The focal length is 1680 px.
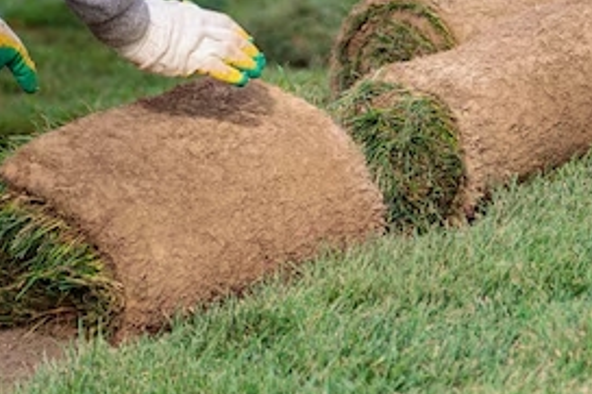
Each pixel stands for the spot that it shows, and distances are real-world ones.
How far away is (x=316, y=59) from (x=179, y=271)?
270 centimetres

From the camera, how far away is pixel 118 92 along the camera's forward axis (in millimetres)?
5281

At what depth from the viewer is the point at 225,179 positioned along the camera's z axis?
10.1 ft

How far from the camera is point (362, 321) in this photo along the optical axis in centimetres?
284

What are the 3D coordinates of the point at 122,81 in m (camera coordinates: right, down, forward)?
(-0.58, -0.39, 5.63)

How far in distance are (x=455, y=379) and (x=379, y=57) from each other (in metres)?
1.49

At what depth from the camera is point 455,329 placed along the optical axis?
9.16ft

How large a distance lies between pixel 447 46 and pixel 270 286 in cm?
105

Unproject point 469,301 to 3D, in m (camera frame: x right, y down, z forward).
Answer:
(0.30, 0.18, 2.89)

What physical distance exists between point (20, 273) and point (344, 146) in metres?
0.67

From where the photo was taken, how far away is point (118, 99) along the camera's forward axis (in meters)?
5.06

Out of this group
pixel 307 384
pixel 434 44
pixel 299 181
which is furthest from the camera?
pixel 434 44

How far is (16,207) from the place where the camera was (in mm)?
2995

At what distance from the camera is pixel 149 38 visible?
274cm

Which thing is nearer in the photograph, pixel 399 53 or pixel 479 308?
pixel 479 308

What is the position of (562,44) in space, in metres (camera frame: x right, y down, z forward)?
(0.57, -0.33, 3.59)

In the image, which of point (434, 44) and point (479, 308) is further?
point (434, 44)

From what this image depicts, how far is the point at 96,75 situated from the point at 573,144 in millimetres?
2663

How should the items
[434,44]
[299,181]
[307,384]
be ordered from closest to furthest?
[307,384] < [299,181] < [434,44]

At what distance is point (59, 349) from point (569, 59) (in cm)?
127

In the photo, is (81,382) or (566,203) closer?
(81,382)

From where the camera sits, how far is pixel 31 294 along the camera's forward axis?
3.09 meters

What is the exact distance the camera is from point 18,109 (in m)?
5.31
